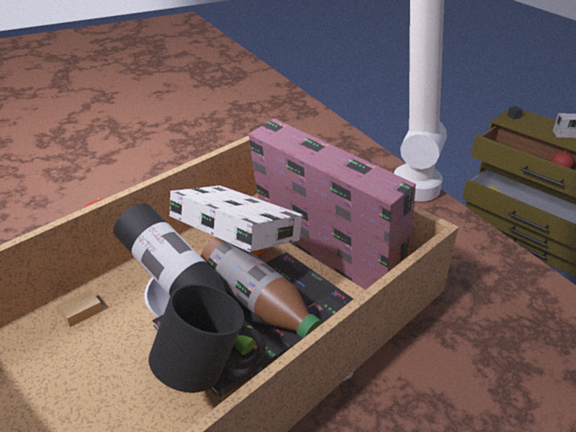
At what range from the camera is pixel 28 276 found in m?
0.774

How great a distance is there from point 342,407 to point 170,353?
0.755ft

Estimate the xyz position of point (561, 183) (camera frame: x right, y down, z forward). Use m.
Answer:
(0.922, -0.108, 1.910)

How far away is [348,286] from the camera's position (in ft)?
2.793

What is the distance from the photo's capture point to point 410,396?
698mm

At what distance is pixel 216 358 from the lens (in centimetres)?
58.9

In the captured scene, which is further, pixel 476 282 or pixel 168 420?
pixel 476 282

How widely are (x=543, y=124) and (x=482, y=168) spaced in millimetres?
280

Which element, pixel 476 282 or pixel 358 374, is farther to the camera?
pixel 476 282

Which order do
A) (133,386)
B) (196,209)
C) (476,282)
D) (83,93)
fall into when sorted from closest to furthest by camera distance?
(133,386), (196,209), (476,282), (83,93)

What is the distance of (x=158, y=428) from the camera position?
654 mm

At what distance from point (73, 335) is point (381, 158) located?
0.692 meters

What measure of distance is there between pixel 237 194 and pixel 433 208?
15.57 inches

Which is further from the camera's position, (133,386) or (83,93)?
(83,93)

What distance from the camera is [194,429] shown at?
0.522 metres

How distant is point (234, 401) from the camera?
0.548 m

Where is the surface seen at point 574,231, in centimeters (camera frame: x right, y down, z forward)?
(101.1, 5.5, 199.5)

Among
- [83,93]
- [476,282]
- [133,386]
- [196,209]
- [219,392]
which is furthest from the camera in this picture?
[83,93]

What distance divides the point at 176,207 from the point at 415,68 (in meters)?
0.451

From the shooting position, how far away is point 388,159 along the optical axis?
1.169 meters

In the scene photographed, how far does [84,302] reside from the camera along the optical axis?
79.3 centimetres

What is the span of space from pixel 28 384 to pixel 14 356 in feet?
0.178

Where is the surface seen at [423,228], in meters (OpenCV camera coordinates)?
(0.194, 0.018, 0.813)
